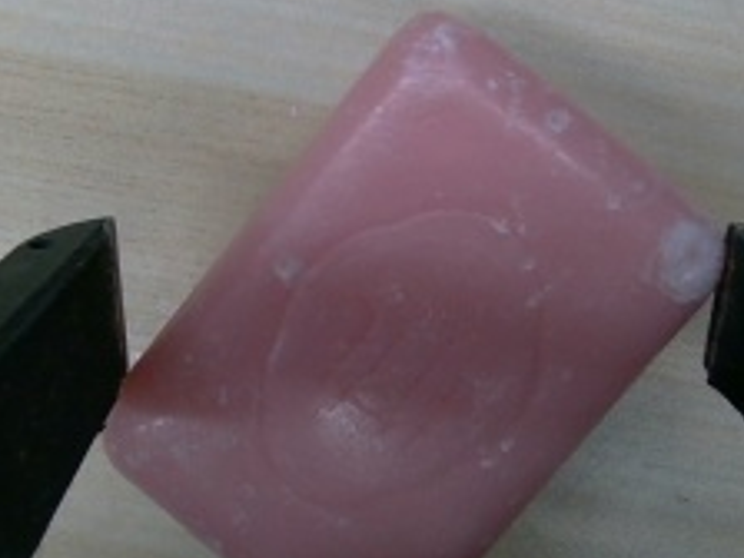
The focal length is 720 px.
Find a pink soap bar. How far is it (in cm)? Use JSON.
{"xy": [463, 277], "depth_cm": 8.9}
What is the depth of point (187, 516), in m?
0.096
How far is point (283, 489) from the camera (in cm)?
9.3
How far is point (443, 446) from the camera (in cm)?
9.1
